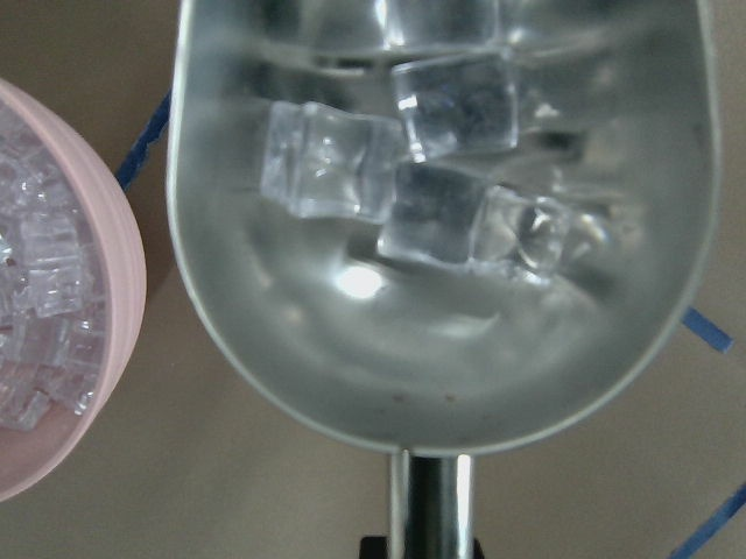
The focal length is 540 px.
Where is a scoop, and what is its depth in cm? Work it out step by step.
Location: (423, 363)
Edges: (184, 278), (698, 278)
Apparent size = 698 − 184 = 514 px
True size ≈ 11.0 cm
Distance = focal length × true size ÷ apparent size = 540 × 11.0 ÷ 514 = 11.6 cm
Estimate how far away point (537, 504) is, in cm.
32.5
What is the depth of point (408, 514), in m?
0.08
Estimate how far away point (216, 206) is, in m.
0.11
